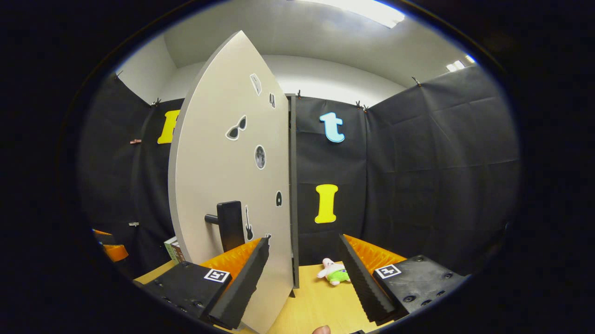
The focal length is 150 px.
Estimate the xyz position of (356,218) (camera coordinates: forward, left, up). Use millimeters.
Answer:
(1124, -485, -454)

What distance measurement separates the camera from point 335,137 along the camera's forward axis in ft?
3.635

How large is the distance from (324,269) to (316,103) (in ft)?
4.373

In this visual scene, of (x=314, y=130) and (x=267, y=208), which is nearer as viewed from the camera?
(x=267, y=208)

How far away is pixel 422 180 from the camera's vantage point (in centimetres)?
64.5

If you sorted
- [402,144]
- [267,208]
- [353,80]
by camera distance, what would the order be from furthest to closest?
[353,80], [402,144], [267,208]

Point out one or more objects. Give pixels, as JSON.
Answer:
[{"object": "black handle", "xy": [230, 225]}]

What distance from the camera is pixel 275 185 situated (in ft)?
1.141

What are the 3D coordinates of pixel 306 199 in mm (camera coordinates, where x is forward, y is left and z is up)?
(1005, -53, -228)

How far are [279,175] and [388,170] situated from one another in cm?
90.9

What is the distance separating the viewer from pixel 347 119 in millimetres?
1179

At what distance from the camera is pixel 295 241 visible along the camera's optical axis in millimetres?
412

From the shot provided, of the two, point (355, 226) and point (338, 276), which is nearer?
point (338, 276)

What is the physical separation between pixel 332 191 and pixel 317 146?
389 mm

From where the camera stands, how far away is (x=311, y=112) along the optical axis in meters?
1.082

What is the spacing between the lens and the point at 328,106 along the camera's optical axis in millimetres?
1144

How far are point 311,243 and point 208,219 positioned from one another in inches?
40.65

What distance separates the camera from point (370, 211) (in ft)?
3.549
